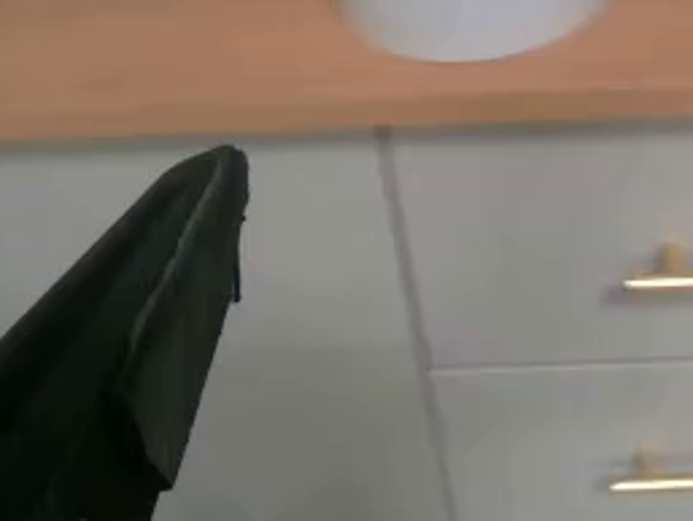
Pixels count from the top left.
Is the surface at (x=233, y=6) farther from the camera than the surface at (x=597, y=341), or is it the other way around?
the surface at (x=597, y=341)
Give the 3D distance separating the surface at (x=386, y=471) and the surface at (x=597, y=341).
19.6 centimeters
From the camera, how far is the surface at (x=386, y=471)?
61.9 centimeters
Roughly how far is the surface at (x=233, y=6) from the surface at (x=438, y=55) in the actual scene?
11.1 centimeters
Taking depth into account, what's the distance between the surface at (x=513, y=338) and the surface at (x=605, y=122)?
16.1 centimeters
